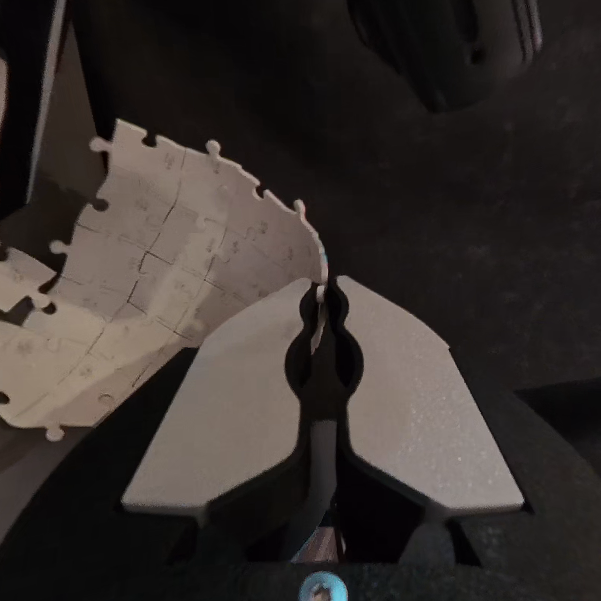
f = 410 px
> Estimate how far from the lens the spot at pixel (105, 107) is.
22 cm
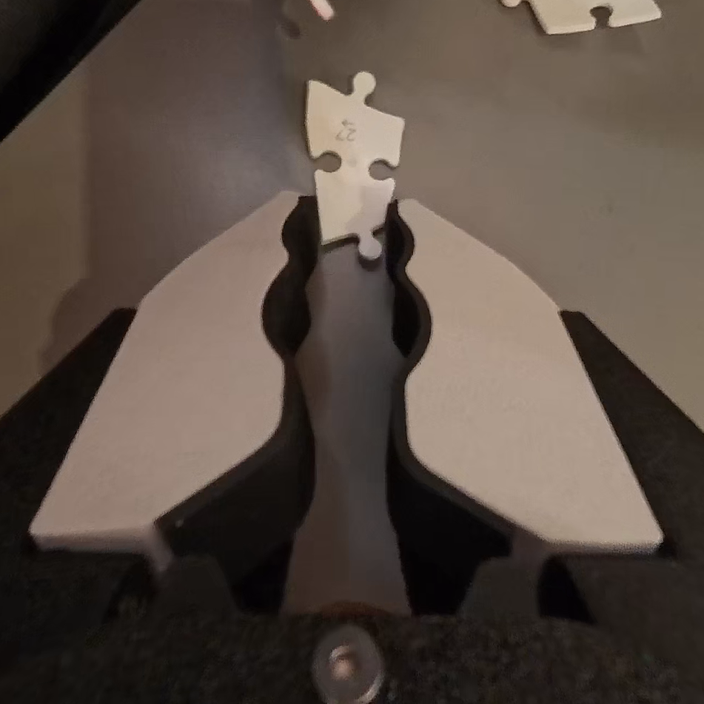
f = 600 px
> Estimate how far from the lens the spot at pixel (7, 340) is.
14 cm
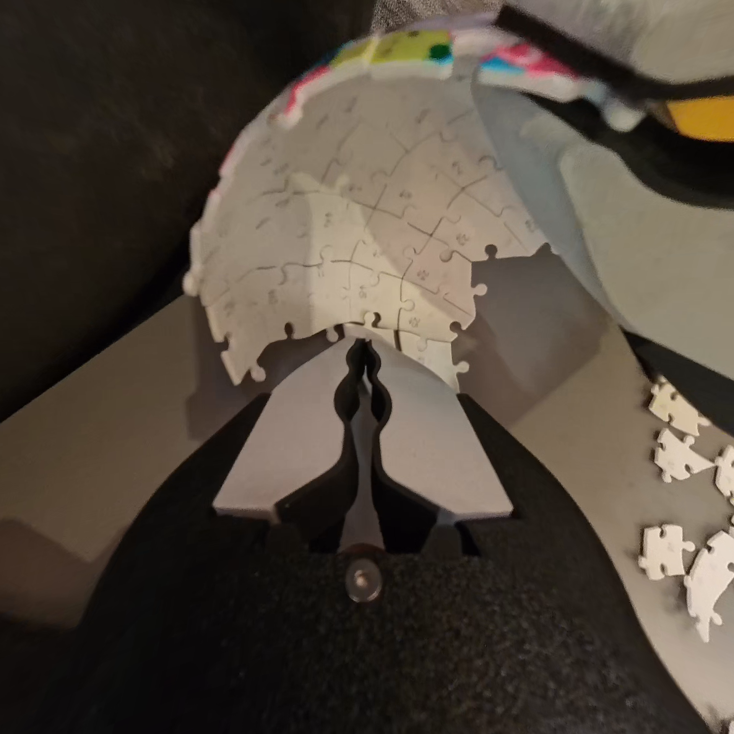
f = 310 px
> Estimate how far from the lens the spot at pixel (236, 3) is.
10 cm
